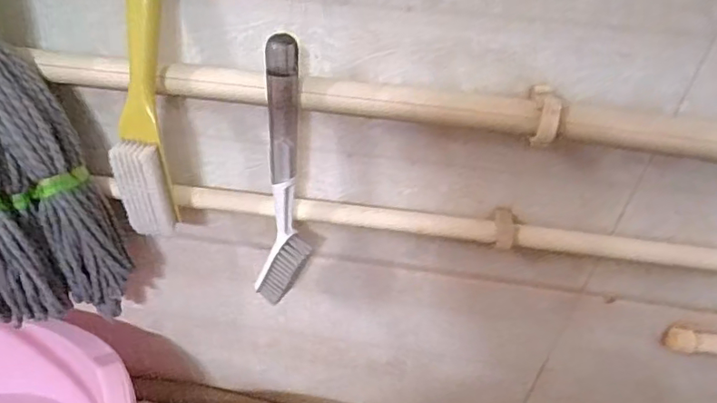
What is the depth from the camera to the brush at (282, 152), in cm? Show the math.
Opposite edges: (289, 33), (277, 302)
Real span across the view ≈ 22.3 cm
Span in pixels = √((289 - 277)² + (302 - 33)²) = 269 px
Focal length ≈ 540 px
Depth = focal length · real span / span in pixels = 540 · 22.3 / 269 = 44.8 cm
